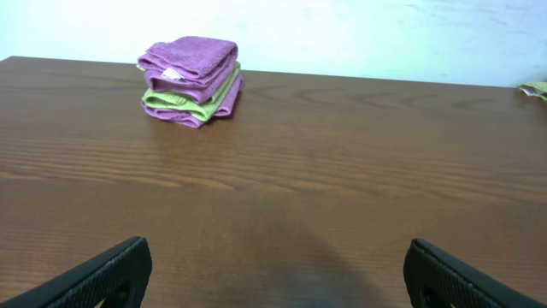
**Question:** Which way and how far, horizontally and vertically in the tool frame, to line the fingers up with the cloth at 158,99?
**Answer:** Left: 0.175 metres; down: 0.036 metres

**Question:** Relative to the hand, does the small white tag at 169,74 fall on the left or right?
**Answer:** Left

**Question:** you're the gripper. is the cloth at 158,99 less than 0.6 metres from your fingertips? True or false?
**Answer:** True

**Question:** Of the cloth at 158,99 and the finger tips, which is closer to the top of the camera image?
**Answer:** The cloth at 158,99

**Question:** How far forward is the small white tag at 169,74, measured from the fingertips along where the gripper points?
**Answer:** Around 0.307 metres

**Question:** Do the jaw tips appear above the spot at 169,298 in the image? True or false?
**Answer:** True

